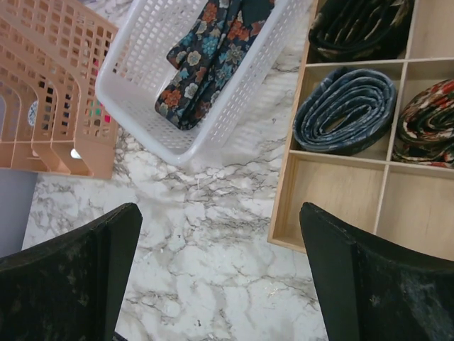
| the wooden tray at [399, 202] left-right offset | right: 0.200 m |
